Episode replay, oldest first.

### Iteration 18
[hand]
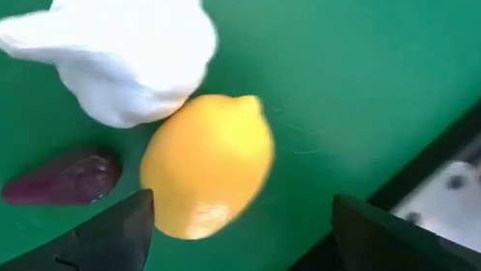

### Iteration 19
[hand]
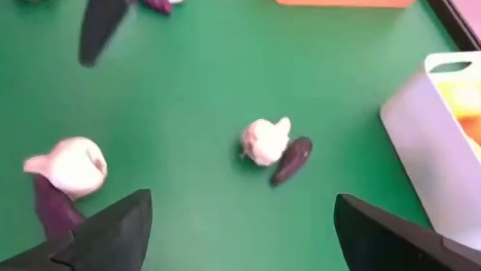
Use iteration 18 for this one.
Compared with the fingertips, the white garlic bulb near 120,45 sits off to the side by 3.9 cm left.
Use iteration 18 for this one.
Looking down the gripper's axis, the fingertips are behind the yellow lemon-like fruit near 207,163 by 0.8 cm.
